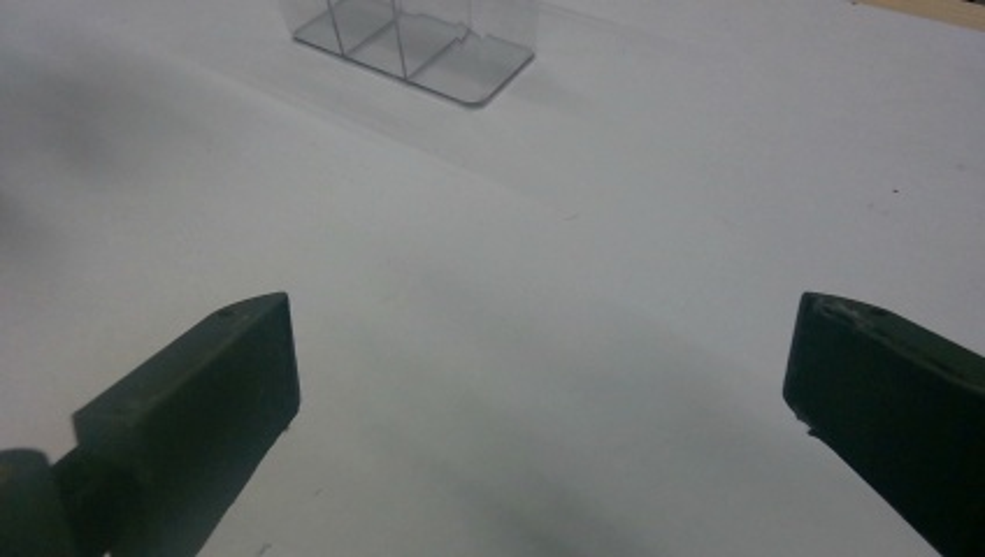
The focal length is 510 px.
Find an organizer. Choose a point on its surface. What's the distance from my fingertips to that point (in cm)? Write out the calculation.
Where the fingertips would meet: pixel (531, 307), depth ≈ 11.2 cm
Organizer: pixel (449, 45), depth ≈ 23.7 cm
Forward = object depth - fingertip depth = 23.7 - 11.2 = 12.5 cm
Right of the fingertips ≈ -2.9 cm
Down from the fingertips ≈ -11.6 cm
Total distance = sqrt(forward^2 + right^2 + down^2) = sqrt(12.5^2 + (-2.9)^2 + (-11.6)^2) = 17.3 cm
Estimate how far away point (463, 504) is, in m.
0.139
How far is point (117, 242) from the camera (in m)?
0.196
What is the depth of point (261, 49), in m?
0.275
